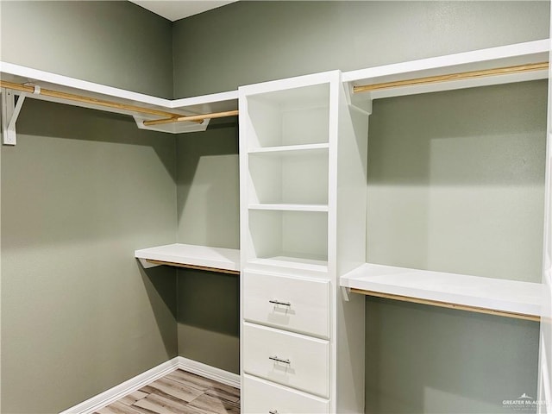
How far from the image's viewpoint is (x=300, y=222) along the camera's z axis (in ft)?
7.52

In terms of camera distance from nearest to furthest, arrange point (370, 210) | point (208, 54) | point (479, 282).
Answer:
1. point (479, 282)
2. point (370, 210)
3. point (208, 54)

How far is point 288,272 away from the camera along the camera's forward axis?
1926 millimetres

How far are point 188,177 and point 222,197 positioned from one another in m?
0.33

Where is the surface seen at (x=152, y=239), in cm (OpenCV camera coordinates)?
(-82, 22, 276)

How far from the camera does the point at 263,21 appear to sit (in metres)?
2.49

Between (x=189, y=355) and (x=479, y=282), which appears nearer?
(x=479, y=282)

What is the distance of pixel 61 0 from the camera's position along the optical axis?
86.7 inches

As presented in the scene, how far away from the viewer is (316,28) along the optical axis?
2.29m

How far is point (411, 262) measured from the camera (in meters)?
2.04

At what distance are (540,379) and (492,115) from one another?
1105mm

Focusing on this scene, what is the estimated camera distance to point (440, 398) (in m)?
1.99

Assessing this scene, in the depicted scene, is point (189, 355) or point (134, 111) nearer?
point (134, 111)

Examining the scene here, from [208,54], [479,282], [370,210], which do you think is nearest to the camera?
[479,282]

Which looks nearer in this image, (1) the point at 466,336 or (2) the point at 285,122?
(1) the point at 466,336

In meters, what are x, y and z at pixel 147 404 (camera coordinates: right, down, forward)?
(-0.77, 1.17, 2.46)

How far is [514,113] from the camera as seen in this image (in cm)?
178

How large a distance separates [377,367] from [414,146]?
3.78ft

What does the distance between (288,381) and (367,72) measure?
141 centimetres

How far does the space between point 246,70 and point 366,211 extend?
3.88 feet

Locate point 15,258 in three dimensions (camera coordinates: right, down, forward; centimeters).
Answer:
(-128, 25, 204)

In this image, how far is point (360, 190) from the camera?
2057 mm

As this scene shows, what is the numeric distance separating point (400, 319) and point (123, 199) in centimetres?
175
